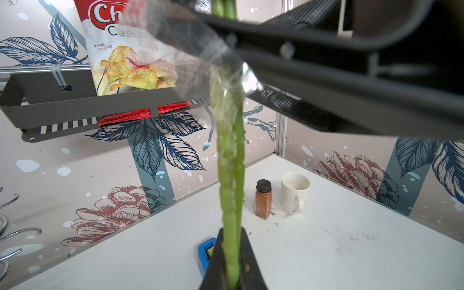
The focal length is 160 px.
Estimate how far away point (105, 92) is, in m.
0.31
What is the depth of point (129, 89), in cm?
31.6
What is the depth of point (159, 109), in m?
0.36
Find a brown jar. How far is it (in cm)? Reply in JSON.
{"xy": [263, 195], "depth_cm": 46.3}
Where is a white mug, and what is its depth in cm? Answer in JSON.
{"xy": [295, 183], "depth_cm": 51.9}
